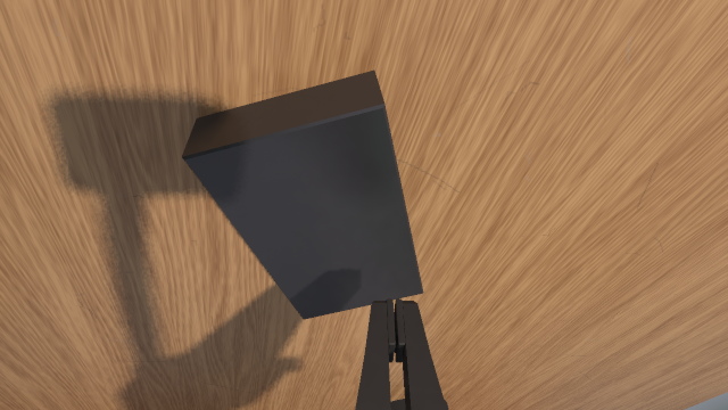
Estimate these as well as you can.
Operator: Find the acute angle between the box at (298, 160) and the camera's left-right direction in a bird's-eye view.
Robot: 77 deg
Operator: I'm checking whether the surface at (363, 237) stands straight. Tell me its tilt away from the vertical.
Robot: 90 deg
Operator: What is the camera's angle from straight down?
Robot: 45 deg
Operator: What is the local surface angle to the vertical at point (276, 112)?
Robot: 0 deg
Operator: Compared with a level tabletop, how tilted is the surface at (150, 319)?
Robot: 0 deg
